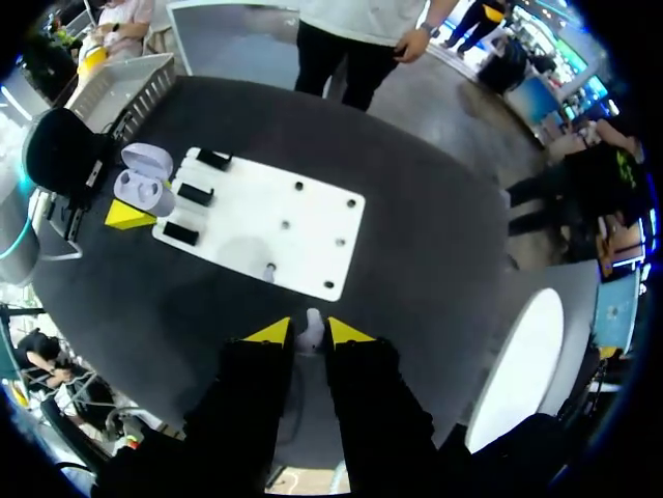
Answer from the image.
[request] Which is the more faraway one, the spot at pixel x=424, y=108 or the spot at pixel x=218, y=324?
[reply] The spot at pixel x=424, y=108.
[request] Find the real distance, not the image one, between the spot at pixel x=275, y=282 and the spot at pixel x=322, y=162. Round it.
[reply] 19 centimeters.
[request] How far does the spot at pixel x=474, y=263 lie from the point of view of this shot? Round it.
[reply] 34 centimeters.
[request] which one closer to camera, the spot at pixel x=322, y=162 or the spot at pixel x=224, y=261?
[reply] The spot at pixel x=224, y=261.
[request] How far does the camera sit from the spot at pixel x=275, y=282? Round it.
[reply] 29 centimeters.
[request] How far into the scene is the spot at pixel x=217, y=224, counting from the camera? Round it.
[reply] 29 centimeters.
